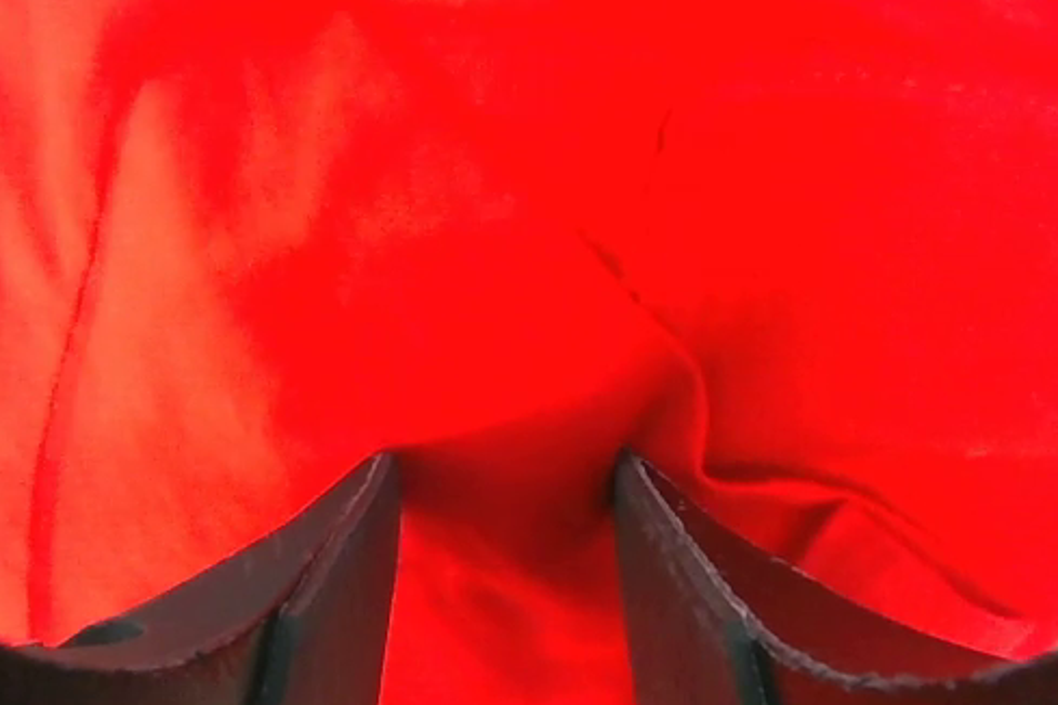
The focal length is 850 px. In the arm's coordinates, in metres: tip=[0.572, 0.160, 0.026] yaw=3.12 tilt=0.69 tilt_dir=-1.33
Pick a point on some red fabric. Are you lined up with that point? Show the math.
Red fabric: pixel (241, 163)
Going straight down, the gripper lands at: (502, 472)
Error right in the picture: about -0.040 m
Error up in the picture: about 0.053 m
Picture right, in the arm's axes = (cos(yaw), sin(yaw)) = (cos(3.12), sin(3.12)) = (-1.000, 0.022)
Picture up, in the arm's axes = (-sin(yaw), cos(yaw)) = (-0.022, -1.000)
Move = error right * picture right + error up * picture up = -0.040 * (-1.000, 0.022) + 0.053 * (-0.022, -1.000) = (0.039, -0.054) m
Target = tip + move = (0.572, 0.160) + (0.039, -0.054) = (0.611, 0.106) m
Distance to move = sqrt(0.039^2 + (-0.054)^2) = 0.067 m
Lined up (within 0.02 m)? 0.067 >= 0.02, so no
